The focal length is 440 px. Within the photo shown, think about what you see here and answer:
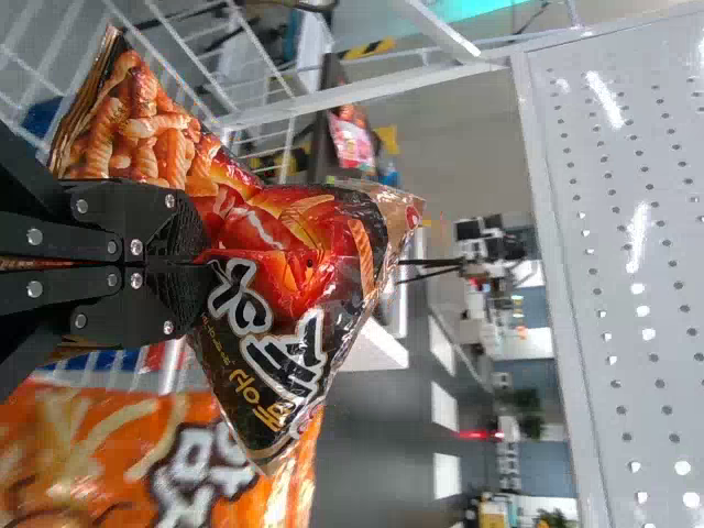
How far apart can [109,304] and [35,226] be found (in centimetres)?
3.1

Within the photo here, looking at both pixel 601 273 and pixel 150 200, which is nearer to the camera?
pixel 150 200

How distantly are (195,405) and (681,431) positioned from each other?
29.8 centimetres

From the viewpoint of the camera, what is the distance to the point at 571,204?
1.099ft

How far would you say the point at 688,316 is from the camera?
275 millimetres

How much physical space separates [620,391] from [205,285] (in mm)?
257

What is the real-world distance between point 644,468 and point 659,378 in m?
0.05

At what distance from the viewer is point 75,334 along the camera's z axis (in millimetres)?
111

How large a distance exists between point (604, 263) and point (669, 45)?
0.21 meters

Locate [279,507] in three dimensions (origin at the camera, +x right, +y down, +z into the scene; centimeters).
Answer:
(-5.0, 16.0, 27.9)

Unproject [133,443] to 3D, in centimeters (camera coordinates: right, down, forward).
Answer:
(-13.5, 11.1, 25.9)

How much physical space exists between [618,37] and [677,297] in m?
0.25

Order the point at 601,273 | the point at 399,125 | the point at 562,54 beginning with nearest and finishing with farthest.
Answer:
1. the point at 601,273
2. the point at 562,54
3. the point at 399,125

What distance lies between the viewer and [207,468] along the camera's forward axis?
270mm

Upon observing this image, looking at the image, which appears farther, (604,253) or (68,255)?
(604,253)

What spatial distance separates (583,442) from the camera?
264 millimetres

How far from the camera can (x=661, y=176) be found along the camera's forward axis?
31.9cm

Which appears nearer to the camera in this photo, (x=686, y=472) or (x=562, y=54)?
(x=686, y=472)

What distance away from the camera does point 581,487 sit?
254mm

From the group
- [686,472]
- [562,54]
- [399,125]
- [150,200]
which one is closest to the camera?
[150,200]

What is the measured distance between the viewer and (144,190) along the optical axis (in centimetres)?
13.1

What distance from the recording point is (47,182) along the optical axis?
0.10 m

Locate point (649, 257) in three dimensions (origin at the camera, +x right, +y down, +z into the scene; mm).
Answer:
(203, -2, 298)
